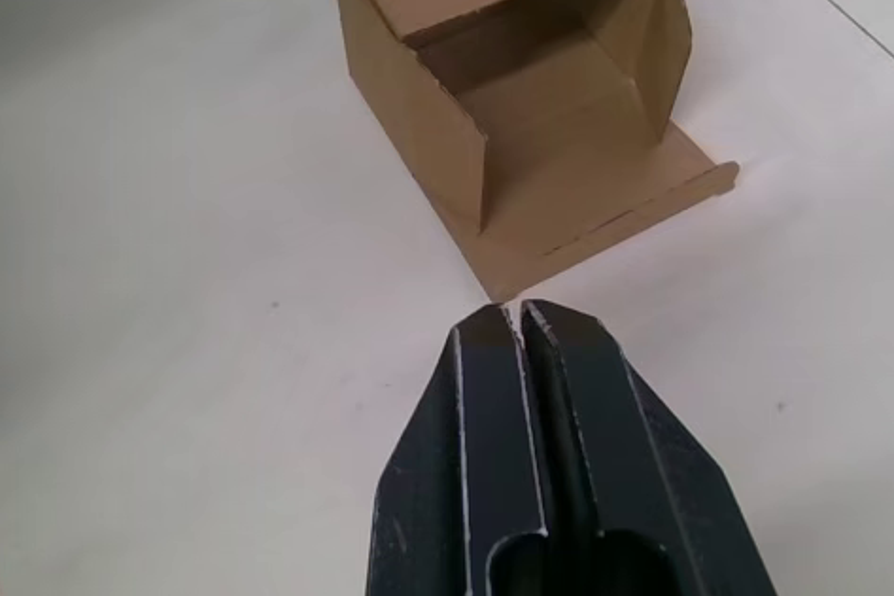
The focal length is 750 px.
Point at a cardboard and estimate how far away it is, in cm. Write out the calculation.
Position in the image: (492, 103)
Edge pixels: (375, 111), (685, 9)
Apparent size = √((685 - 375)² + (111 - 9)²) = 326 px
Physical size ≈ 12.1 cm
Distance from the camera = focal length · physical size / apparent size = 750 · 12.1 / 326 = 27.8 cm
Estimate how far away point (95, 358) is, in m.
0.264
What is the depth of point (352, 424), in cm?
24.6
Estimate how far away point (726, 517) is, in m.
0.063
